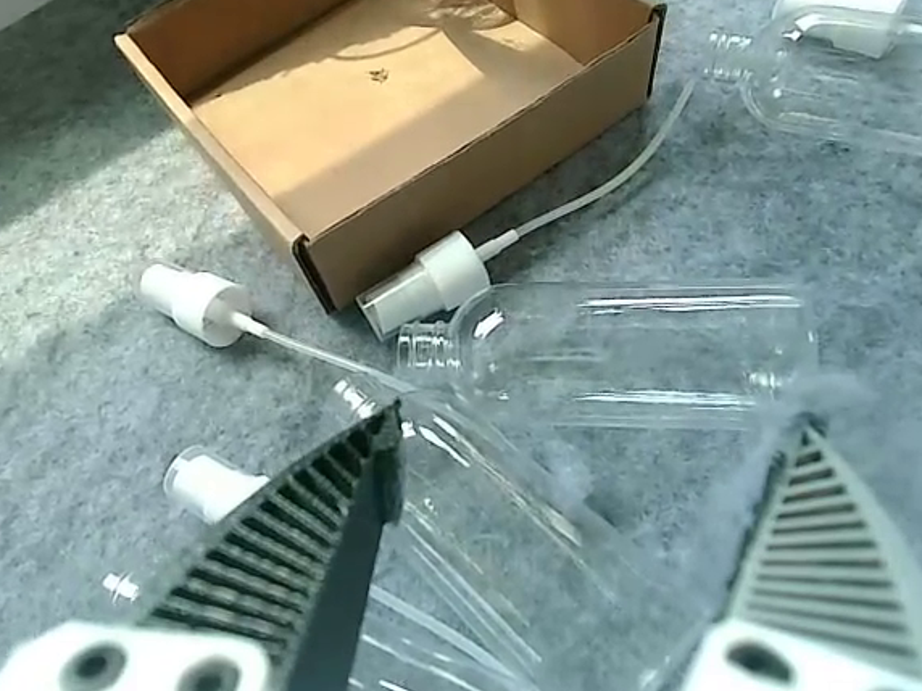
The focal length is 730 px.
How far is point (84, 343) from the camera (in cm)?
27.0
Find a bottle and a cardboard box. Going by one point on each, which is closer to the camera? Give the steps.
Bottle: pixel (561, 353), depth ~ 23.4 cm
Cardboard box: pixel (368, 118), depth ~ 30.4 cm
Compare the depths: 23.4 < 30.4
Closer to the camera: bottle
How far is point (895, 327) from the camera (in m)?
0.219
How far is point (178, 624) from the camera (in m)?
0.084
